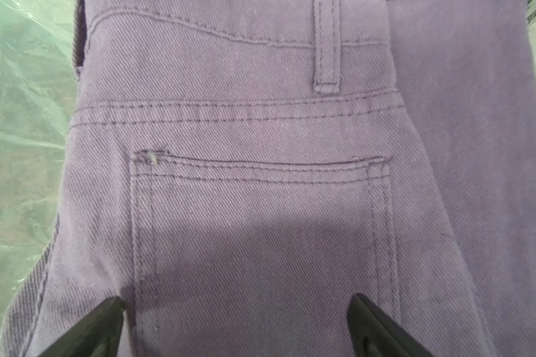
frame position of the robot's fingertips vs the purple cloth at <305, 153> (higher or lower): Lower.
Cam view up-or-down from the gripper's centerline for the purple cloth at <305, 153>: Up.
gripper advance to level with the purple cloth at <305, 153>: 0.050 meters.
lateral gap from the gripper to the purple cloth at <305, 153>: Right by 0.035 meters.
